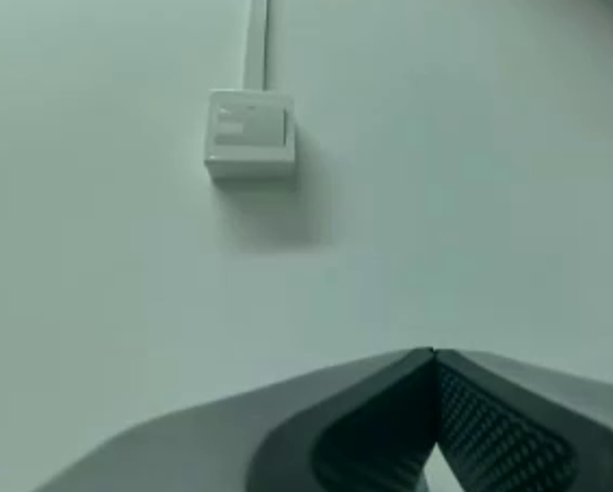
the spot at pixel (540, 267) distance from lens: 37.3 centimeters
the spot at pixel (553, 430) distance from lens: 5.0 centimeters
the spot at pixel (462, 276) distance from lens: 35.6 centimeters
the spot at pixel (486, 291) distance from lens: 35.6 centimeters
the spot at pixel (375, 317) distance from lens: 33.6 centimeters
